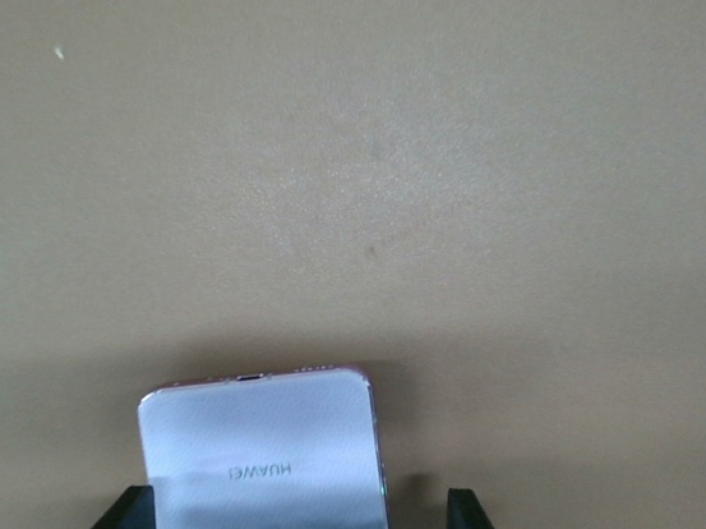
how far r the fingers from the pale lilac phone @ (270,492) 0.014 m
